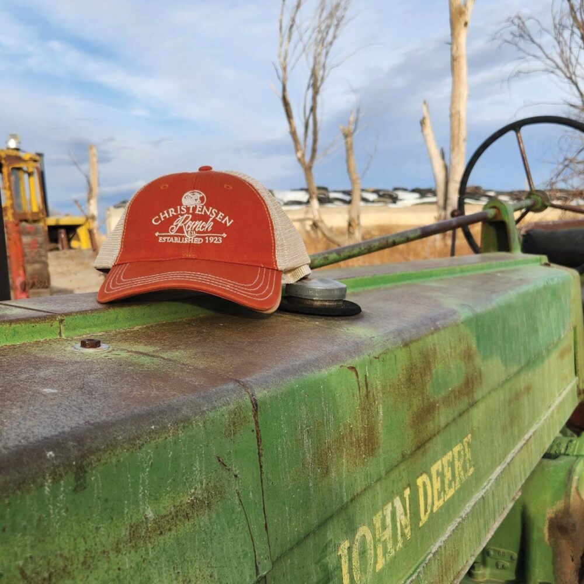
camera to the black rubber gasket seen at column 320, row 308 distance pls
Answer in mm.
=> The z-distance from the camera to the black rubber gasket seen at column 320, row 308 is 940mm.
Need the farther of the spot at column 120, row 412 and the orange trucker cap seen at column 203, row 242 from the camera.
=> Of the spot at column 120, row 412 and the orange trucker cap seen at column 203, row 242, the more remote from the camera is the orange trucker cap seen at column 203, row 242.
Depth estimate for the cap brim seen at column 195, row 279, please. Answer in mm.
=> From where the picture was taken, the cap brim seen at column 195, row 279 is about 863mm away.
Estimate how far from the lens the spot at column 458, row 501 is. Answer in mm.
=> The spot at column 458, row 501 sits 981mm from the camera.
At what distance from the camera does the spot at column 162, row 437 appear (mm)?
=> The camera's distance to the spot at column 162, row 437 comes out to 639mm.
Estimate the camera's range to the spot at column 273, row 252. Answer in mm.
=> In camera coordinates, the spot at column 273, row 252 has a depth of 890mm.
If you stretched a string from the black rubber gasket seen at column 320, row 308 straight to the cap brim seen at column 195, row 279, how long would it be (mm)?
=> Measured point to point, the black rubber gasket seen at column 320, row 308 and the cap brim seen at column 195, row 279 are 139mm apart.
Judging from the image, how far is the spot at column 120, row 412 from the orange trucker cap seen at column 203, row 242 (mm)?
=> Measured in 3D, the distance from the spot at column 120, row 412 to the orange trucker cap seen at column 203, row 242 is 278mm.
